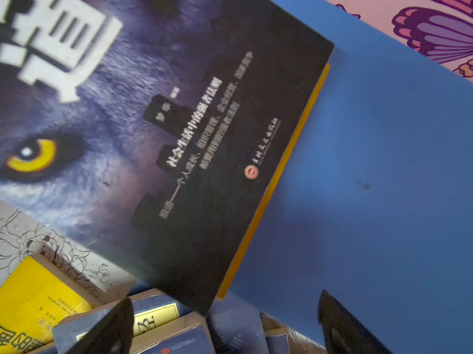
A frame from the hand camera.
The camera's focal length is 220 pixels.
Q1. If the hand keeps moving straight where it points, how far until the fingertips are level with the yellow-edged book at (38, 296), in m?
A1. 0.093 m

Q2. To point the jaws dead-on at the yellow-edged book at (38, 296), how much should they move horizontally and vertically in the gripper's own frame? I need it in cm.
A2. left by 20.1 cm, then down by 11.1 cm

